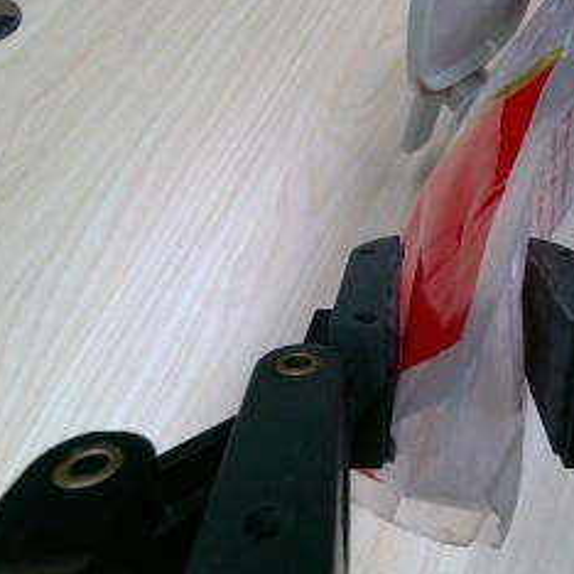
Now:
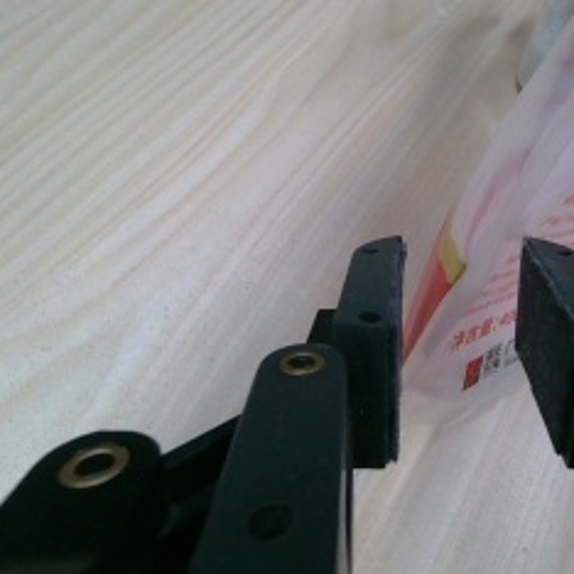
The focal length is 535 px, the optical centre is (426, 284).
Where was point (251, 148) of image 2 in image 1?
[215, 358]
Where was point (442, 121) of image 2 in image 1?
hidden
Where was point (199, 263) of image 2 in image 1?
hidden
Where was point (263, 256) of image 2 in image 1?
hidden
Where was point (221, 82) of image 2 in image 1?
[182, 298]
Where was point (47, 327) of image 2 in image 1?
hidden
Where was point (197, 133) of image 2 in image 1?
[172, 354]
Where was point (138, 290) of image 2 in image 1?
hidden
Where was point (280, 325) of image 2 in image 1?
hidden
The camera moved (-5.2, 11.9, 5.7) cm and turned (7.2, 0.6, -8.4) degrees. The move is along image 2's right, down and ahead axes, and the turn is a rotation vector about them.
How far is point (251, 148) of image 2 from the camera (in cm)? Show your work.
Match in image 1: (215, 358)
Lens distortion: small
With the camera's turn undone = (215, 358) rotated by (-7.2, -0.6, 8.4) degrees = (190, 395)
Parallax in y = 395 - 148 = 247 px
Pixels from centre = 395 - 284 = 111 px
Depth = (focal length * move down - pixels from centre * move ahead) / parallax = (535 * 11.9 - 111 * 5.7) / 247 = (6366.5 - 632.7) / 247 = 5733.8 / 247 = 23.2 cm
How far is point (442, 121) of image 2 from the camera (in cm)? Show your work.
Match in image 1: hidden, so can't triangulate
Depth: about 26.6 cm
